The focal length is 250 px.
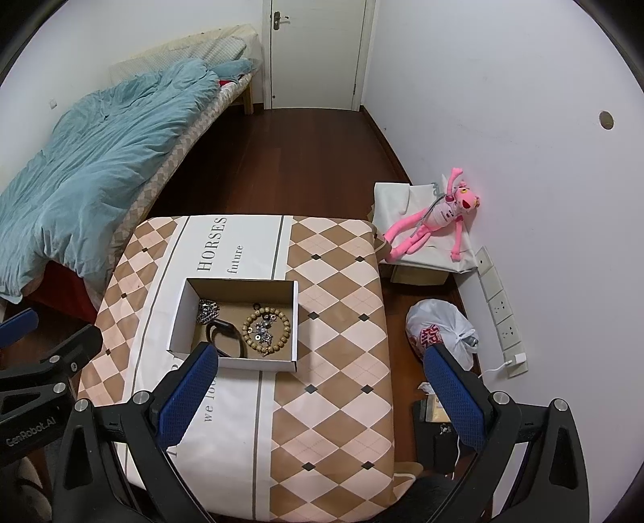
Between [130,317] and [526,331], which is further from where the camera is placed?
[526,331]

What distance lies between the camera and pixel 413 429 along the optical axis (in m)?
0.66

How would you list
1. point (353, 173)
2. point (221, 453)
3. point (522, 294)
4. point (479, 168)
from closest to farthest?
point (221, 453), point (522, 294), point (479, 168), point (353, 173)

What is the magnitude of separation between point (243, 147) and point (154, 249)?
4.499 ft

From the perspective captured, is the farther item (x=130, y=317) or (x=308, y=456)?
(x=130, y=317)

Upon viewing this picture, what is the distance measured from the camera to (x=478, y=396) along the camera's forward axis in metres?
0.07

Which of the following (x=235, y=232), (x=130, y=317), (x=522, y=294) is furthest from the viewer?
(x=522, y=294)

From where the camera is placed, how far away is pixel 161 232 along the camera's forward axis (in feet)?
1.60

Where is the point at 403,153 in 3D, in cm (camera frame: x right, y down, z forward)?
(50.3, -72.6, 131.2)

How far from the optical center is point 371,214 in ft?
3.40

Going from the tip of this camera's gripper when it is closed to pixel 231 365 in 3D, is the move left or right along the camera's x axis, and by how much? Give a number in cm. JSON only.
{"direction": "left", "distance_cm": 13.0}

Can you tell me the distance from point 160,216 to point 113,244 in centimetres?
76.9

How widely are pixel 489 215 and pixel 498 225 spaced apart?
0.06 meters

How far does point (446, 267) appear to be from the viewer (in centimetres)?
80.1

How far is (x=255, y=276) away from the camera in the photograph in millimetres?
438

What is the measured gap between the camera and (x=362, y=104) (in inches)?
79.42

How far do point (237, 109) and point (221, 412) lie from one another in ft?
8.29

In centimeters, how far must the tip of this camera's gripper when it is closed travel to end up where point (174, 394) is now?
8.0

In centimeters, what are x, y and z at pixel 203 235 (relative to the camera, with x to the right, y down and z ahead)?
(-25.0, -8.2, 48.7)

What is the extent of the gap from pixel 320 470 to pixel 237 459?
0.12m

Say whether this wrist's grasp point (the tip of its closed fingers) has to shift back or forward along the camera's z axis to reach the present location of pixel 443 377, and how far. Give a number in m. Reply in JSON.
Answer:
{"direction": "back", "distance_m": 0.042}

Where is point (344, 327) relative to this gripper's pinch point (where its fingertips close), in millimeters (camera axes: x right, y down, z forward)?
(38, 51, 267)

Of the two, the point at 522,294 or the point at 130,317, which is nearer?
the point at 130,317

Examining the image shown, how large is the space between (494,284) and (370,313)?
1.785ft

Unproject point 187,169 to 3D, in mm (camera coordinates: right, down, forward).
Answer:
(-880, -684, 1370)

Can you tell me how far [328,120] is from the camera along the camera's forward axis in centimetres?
187.9

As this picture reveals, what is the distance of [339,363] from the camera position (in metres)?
0.36
